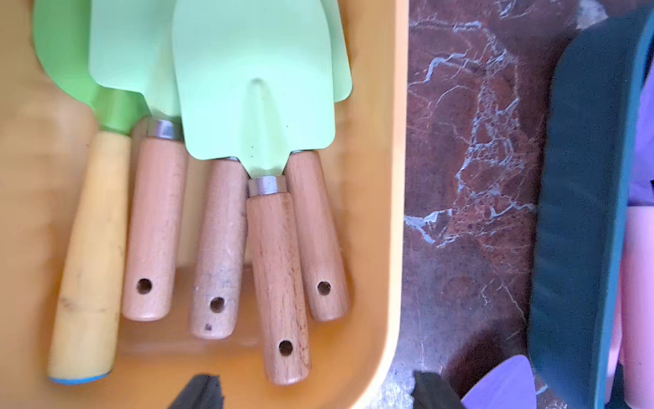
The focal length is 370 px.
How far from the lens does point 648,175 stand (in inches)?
8.88

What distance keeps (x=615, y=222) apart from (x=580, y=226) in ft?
0.081

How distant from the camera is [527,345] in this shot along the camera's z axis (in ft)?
0.833

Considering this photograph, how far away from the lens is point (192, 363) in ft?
0.647

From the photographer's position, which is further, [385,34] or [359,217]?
[359,217]

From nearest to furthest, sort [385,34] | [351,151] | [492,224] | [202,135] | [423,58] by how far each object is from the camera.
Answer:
[385,34]
[202,135]
[351,151]
[423,58]
[492,224]

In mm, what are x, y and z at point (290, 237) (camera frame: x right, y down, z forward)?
(-18, 14, 179)

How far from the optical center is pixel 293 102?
184 mm

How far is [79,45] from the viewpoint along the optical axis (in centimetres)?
16.3

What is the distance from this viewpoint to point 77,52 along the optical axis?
16.3cm

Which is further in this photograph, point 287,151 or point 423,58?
point 423,58

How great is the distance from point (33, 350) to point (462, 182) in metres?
0.233

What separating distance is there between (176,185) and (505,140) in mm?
197

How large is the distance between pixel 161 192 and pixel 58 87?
0.066 meters

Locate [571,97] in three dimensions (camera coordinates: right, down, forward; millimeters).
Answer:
(139, -58, 214)

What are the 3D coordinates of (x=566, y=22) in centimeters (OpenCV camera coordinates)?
(15.1, -10.8, 23.4)

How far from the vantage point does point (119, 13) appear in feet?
0.528

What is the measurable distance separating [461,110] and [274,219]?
13.3 cm

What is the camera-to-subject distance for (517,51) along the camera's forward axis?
230mm

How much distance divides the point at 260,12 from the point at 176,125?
0.213ft

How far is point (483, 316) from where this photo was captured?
252 millimetres

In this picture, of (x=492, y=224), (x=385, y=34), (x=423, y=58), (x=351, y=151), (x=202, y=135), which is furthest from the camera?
(x=492, y=224)

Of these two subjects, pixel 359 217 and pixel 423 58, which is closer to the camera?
pixel 359 217
